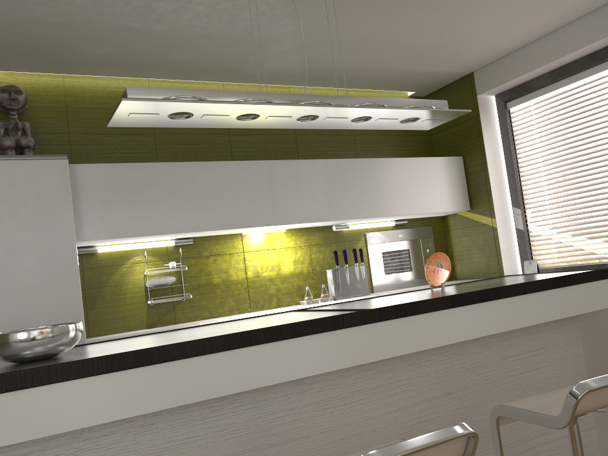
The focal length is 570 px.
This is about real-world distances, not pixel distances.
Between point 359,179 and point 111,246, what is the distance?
1727 millimetres

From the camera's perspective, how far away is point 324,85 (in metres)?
4.25

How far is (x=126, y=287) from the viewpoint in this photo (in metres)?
3.52

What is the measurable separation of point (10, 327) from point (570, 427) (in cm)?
251

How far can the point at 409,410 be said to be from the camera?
8.02 ft

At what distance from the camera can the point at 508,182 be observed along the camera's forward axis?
14.5ft

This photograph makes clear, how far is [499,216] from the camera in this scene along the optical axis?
433 cm

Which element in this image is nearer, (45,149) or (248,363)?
(248,363)

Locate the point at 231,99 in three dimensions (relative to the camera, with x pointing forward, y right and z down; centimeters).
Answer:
(233, -30, -52)

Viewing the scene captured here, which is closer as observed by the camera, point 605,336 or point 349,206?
point 605,336

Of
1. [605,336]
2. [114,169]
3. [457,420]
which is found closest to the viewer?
[457,420]

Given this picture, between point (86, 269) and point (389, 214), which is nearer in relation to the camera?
point (86, 269)

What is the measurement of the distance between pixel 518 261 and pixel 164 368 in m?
3.32

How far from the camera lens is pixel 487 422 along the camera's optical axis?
2640 millimetres

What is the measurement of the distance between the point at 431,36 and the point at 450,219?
167 cm

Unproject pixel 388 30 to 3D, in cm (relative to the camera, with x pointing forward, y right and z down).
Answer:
(340, 50, -117)

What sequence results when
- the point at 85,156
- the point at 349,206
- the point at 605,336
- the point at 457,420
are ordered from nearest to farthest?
the point at 457,420
the point at 605,336
the point at 85,156
the point at 349,206

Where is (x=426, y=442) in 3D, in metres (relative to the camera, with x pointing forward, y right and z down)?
(1.42, 0.31, 0.54)

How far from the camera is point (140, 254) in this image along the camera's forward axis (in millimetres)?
3586

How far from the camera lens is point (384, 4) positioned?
306cm

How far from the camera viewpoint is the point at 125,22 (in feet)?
9.44

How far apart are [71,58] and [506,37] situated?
8.90ft

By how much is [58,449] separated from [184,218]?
1.78 m
